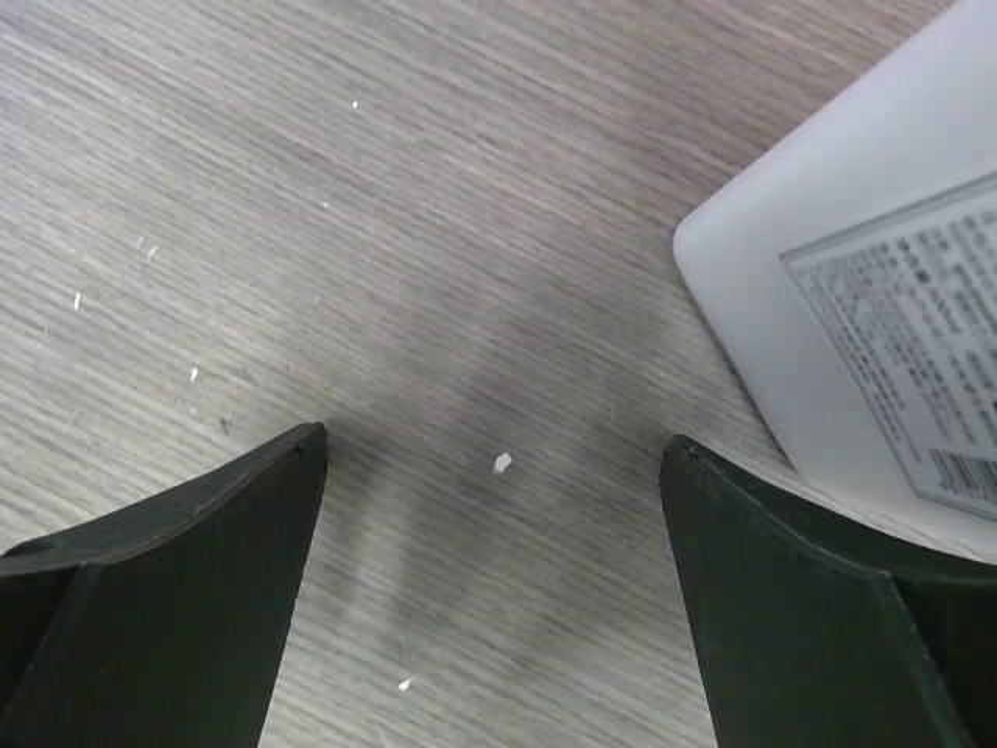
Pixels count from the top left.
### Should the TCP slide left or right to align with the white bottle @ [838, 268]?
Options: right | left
right

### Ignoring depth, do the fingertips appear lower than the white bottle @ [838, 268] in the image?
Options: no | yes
yes

